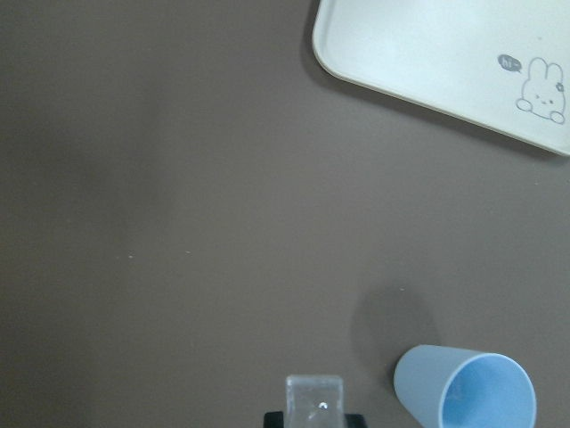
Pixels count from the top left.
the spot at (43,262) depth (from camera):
29.8 centimetres
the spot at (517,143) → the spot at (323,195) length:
20.9 centimetres
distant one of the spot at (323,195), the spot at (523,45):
The spot at (523,45)
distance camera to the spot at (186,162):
32.9 centimetres
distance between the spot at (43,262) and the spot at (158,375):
11.8 centimetres
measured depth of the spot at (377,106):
37.4 centimetres
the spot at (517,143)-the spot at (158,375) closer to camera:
The spot at (158,375)
